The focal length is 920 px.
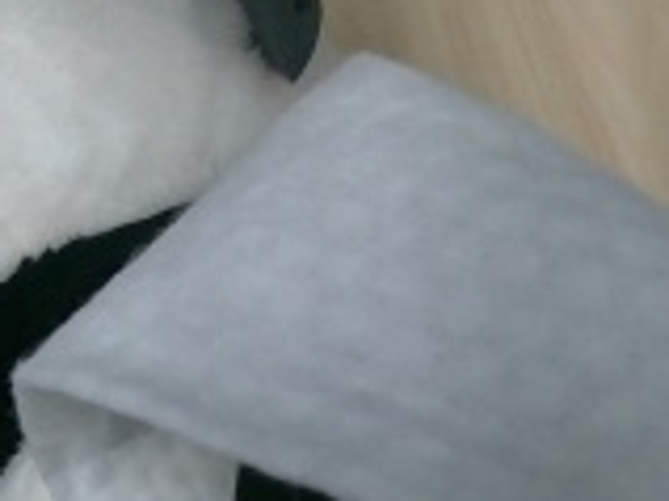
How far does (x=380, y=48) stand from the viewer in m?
0.28

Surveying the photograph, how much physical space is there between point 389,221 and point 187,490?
0.04 metres

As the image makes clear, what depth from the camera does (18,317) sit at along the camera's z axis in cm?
13.9

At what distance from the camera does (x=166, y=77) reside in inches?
5.76

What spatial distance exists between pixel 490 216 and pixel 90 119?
7.8cm

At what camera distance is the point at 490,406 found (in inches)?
3.06

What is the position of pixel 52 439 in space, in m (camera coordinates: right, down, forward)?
(-0.032, 0.022, 0.102)

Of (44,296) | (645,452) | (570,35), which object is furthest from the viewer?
(570,35)

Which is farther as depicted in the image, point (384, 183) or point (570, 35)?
point (570, 35)

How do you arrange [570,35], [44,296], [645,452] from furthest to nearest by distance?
[570,35], [44,296], [645,452]

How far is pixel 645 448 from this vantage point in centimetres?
7.4

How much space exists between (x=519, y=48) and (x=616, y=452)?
219 millimetres

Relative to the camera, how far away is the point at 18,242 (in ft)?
0.46

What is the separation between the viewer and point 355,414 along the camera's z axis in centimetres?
7.9

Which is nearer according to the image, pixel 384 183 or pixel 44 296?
pixel 384 183

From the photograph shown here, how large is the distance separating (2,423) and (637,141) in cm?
19.9

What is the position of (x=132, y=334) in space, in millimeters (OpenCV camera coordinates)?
(-20, 8, 88)

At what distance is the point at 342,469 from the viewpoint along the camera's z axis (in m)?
0.08

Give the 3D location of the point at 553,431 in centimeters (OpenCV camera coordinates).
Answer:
(1.8, 1.5, 7.6)

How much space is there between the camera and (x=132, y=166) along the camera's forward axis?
0.14m

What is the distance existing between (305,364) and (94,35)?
0.08 meters
